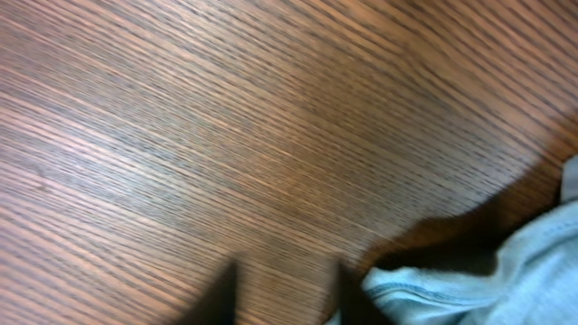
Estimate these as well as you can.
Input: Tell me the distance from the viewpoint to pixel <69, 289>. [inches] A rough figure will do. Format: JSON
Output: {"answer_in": 5}
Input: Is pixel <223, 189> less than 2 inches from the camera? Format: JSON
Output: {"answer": false}
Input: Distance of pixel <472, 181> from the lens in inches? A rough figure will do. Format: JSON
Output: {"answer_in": 4}
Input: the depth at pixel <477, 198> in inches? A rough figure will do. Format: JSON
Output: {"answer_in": 4}
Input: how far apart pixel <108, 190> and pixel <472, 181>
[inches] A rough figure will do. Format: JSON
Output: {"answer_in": 6}
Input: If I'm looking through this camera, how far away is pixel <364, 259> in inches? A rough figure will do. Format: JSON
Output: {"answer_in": 5}
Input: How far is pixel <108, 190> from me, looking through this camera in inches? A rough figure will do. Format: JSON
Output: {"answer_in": 5}
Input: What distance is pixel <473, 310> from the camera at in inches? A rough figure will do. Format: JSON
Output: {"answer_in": 5}
